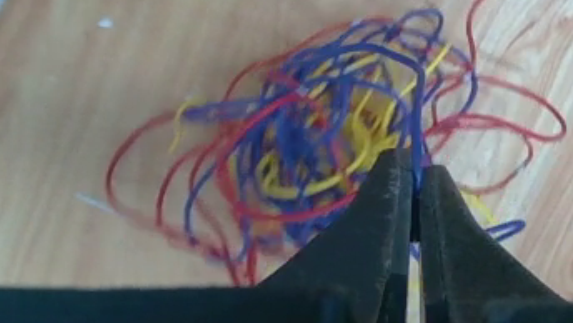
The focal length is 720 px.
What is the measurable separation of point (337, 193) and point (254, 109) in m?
0.046

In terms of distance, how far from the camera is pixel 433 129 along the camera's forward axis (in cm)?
29.0

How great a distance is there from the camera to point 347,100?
27.3 centimetres

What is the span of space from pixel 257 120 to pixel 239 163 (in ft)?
0.062

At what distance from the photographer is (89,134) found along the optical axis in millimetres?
288

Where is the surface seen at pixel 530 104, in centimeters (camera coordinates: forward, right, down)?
(28.9, 10.2, -2.3)

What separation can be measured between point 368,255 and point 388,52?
192 millimetres

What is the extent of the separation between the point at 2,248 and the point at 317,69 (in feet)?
0.451

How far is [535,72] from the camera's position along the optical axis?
285mm

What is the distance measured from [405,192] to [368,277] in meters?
0.036

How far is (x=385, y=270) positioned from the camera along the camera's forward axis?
0.088 meters

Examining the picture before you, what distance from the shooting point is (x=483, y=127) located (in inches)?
11.48

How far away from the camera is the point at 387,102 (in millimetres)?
279

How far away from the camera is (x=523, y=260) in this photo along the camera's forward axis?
0.310 m

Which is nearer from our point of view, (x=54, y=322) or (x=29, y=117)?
(x=54, y=322)

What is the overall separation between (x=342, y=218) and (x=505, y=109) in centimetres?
20.1

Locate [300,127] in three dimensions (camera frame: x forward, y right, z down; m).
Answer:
(0.278, 0.006, -0.013)

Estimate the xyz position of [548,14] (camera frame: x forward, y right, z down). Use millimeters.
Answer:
(278, 107, -60)

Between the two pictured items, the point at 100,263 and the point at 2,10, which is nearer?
the point at 2,10

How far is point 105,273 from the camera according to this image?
11.92 inches

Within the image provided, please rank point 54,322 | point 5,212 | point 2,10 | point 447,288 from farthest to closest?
point 5,212 → point 2,10 → point 447,288 → point 54,322

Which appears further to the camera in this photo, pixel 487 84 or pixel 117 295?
pixel 487 84

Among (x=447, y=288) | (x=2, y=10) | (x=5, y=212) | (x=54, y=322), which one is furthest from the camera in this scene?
(x=5, y=212)
